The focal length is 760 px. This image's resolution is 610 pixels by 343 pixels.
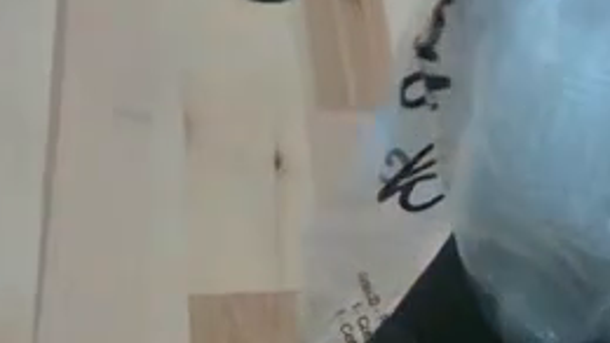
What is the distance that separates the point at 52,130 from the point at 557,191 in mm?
236

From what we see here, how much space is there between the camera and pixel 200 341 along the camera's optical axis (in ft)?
0.853

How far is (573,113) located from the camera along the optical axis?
0.233ft

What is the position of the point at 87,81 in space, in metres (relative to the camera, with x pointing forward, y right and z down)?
(0.291, -0.076, -0.033)

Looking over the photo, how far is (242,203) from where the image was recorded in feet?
0.939

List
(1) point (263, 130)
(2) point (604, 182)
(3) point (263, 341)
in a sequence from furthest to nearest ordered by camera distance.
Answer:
(1) point (263, 130) > (3) point (263, 341) > (2) point (604, 182)

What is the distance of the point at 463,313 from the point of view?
74 millimetres

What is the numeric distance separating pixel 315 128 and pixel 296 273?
62 millimetres

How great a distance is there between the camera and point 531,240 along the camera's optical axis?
0.069m

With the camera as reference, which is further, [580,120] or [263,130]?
[263,130]

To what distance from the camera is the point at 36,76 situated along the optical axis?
0.940ft

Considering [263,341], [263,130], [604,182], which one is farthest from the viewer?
[263,130]

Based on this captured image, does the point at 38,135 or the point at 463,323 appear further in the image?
the point at 38,135

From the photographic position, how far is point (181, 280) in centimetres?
26.8

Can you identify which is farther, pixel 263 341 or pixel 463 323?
pixel 263 341

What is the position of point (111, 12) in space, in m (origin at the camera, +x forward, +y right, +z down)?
(0.307, -0.072, -0.061)

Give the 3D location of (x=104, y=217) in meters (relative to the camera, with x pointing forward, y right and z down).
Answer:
(0.270, -0.064, 0.015)

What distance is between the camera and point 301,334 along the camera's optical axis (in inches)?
10.62

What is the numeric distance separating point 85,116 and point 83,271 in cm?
5.7

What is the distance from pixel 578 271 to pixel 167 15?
10.60 inches

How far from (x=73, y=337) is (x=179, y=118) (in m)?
0.085

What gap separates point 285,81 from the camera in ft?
1.037
